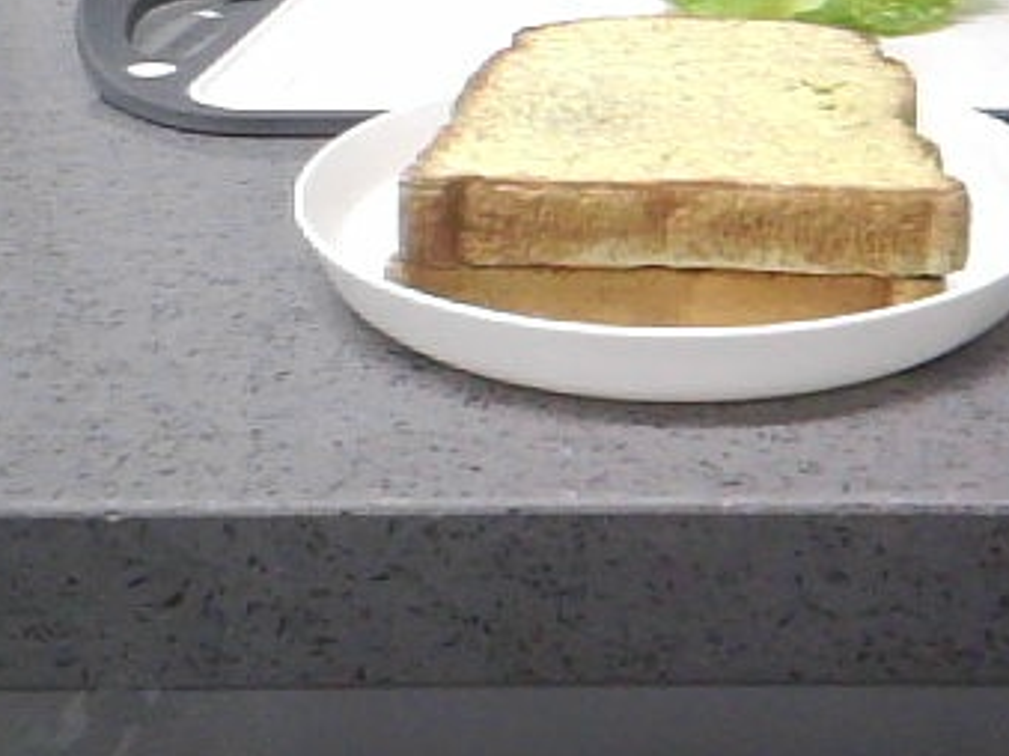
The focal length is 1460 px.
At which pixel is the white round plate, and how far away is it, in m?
(358, 186), 0.378 m
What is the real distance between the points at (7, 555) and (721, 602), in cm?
12.8
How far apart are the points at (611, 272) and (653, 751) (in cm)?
10.0
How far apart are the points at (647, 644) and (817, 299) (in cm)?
7.8
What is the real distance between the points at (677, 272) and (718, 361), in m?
0.03
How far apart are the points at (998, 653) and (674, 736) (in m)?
0.07
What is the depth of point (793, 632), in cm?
26.9
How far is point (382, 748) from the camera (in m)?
0.30
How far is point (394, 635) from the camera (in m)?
0.27
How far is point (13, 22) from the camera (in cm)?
89.2
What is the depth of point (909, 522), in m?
0.26
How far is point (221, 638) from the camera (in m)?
0.27
